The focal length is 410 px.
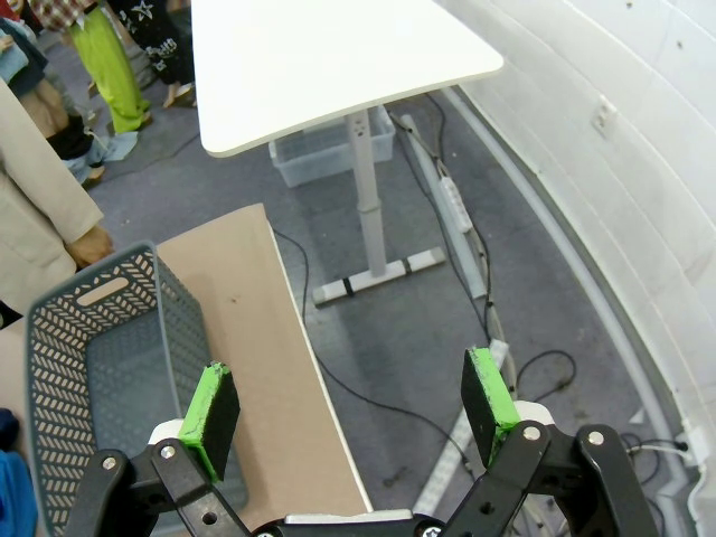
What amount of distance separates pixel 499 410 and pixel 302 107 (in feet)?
2.339

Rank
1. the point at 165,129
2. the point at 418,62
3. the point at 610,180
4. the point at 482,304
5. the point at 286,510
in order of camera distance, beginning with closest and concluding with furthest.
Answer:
1. the point at 286,510
2. the point at 418,62
3. the point at 610,180
4. the point at 482,304
5. the point at 165,129

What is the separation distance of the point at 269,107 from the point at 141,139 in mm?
1821

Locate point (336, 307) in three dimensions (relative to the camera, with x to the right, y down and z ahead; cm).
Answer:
(-9.4, 12.3, 144.6)

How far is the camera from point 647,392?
3.559 feet

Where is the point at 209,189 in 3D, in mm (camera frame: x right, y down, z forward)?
(-727, -396, 1816)

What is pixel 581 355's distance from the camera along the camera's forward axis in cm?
126.0

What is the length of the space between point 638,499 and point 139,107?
2558mm

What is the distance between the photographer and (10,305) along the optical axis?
1.961 ft

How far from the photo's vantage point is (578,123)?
3.464ft

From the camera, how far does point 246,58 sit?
0.857 metres

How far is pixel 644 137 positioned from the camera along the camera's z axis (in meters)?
0.821

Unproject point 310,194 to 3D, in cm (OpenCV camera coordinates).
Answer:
(-22.6, -34.3, 173.7)

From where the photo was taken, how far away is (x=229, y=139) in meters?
0.683

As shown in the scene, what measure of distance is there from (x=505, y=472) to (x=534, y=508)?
125.7 centimetres

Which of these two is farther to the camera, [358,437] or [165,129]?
[165,129]

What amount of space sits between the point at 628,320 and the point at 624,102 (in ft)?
2.312

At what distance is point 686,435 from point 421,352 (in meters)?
0.957

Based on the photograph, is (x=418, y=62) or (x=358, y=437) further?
(x=358, y=437)

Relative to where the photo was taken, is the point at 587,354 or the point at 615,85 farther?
the point at 587,354

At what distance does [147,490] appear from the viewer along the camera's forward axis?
81 mm

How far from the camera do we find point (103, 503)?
67mm

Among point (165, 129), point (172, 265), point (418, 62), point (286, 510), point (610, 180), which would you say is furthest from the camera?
point (165, 129)
